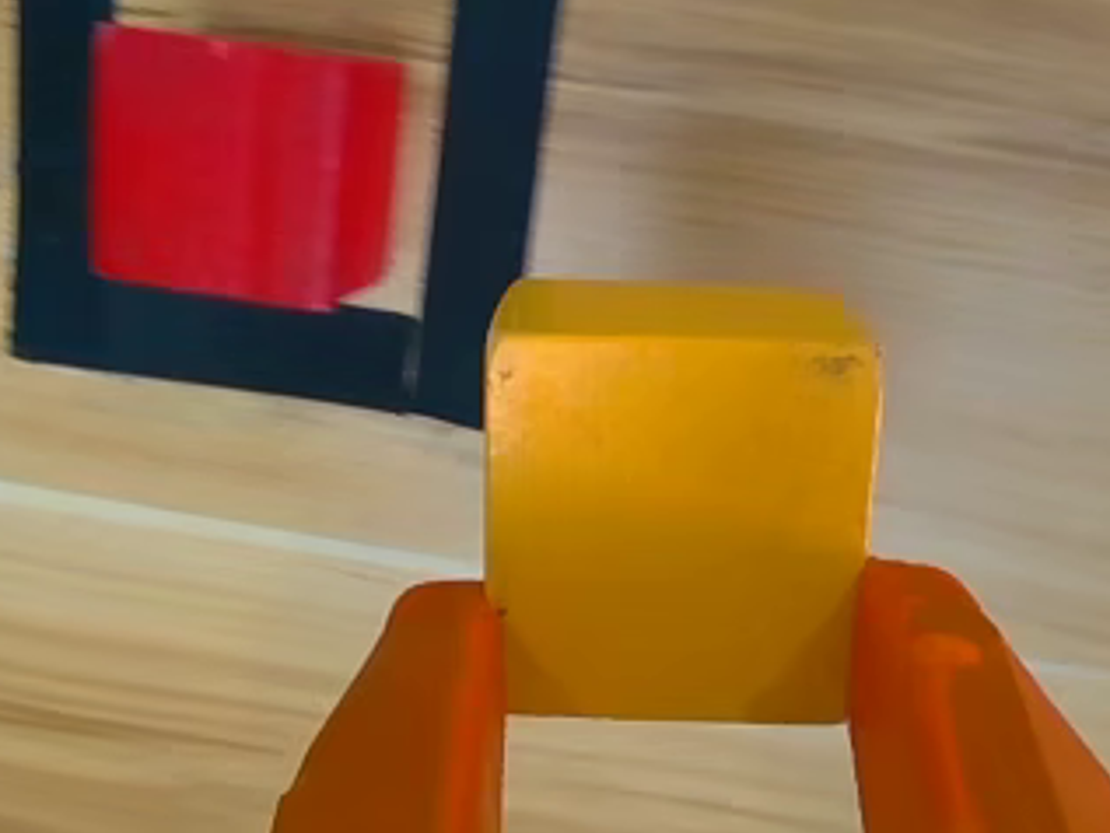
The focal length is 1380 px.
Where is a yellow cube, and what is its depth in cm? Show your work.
Position in the image: (677, 425)
Edge pixels: (486, 495), (868, 510)
Span in pixels = sqrt((868 - 486)**2 + (510 - 495)**2) = 382 px
Physical span ~ 4.0 cm
Depth = focal length * physical span / span in pixels = 1380 * 4.0 / 382 = 14.5 cm
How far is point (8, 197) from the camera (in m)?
0.264
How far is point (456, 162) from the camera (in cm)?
25.4
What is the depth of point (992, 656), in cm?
12.6
